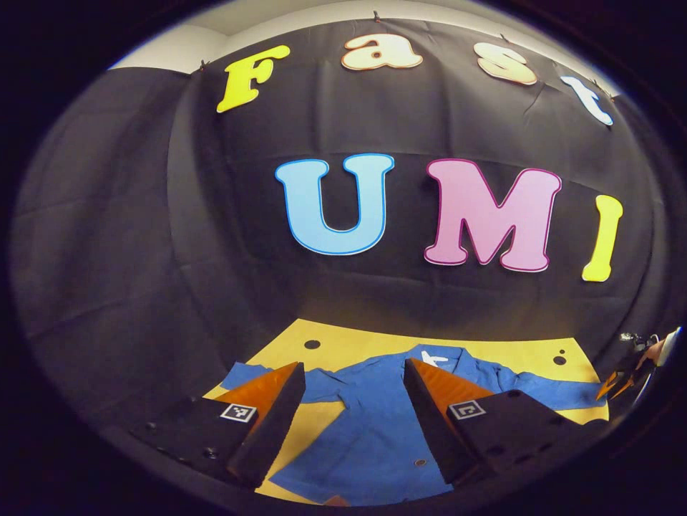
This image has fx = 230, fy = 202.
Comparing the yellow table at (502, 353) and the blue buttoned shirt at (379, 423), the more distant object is the yellow table.
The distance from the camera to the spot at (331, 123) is 49.9 cm.
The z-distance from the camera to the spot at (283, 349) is 67.5 cm.
